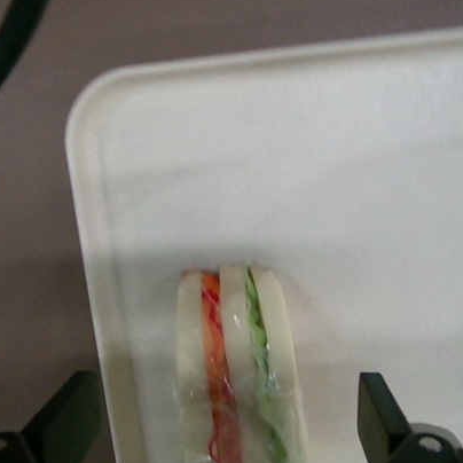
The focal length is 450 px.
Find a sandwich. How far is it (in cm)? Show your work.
Location: (237, 397)
Edge pixels: (177, 395), (299, 382)
Apparent span = √((299 - 177)² + (395 - 382)²) = 123 px
True span ≈ 5.2 cm
Distance from the camera = focal length · true span / apparent span = 450 · 5.2 / 123 = 19.0 cm
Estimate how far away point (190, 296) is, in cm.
20.5
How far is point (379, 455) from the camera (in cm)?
12.1
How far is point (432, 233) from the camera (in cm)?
21.0
